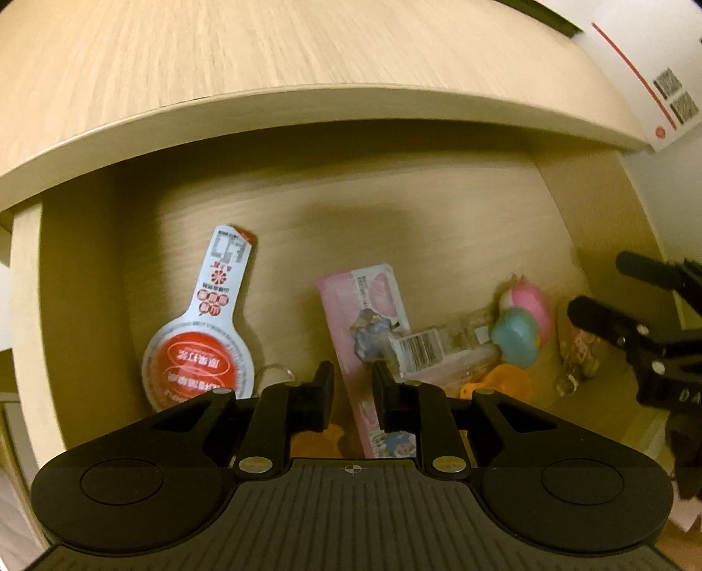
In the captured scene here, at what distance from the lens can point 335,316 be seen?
6.88 inches

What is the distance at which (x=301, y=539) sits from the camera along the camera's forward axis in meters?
0.040

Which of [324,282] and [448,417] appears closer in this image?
[448,417]

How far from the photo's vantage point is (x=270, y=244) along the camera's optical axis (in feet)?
0.609

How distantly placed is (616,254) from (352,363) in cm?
25.7

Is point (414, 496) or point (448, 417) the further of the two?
point (448, 417)

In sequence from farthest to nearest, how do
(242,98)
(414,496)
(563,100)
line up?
(563,100)
(242,98)
(414,496)

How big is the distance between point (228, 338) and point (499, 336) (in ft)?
0.503

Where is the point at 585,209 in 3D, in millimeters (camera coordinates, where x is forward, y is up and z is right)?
(246, 77, 219)

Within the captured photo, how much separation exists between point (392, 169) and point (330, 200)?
0.056m

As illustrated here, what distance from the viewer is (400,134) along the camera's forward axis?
0.770 feet

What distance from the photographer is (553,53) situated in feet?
0.511

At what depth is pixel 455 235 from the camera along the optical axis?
0.225 m

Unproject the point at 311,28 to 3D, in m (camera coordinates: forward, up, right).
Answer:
(0.088, 0.094, -0.015)

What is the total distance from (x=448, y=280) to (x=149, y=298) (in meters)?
0.187

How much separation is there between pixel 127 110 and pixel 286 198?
13.4 centimetres

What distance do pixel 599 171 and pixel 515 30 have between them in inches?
5.86

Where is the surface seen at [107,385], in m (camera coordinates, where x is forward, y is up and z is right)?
(0.109, -0.041, -0.108)

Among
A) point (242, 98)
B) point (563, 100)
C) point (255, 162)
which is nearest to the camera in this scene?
point (242, 98)

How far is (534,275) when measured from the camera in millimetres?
241

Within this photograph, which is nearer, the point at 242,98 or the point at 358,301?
the point at 242,98

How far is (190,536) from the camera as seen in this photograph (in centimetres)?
3.7

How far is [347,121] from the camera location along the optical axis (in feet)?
0.733
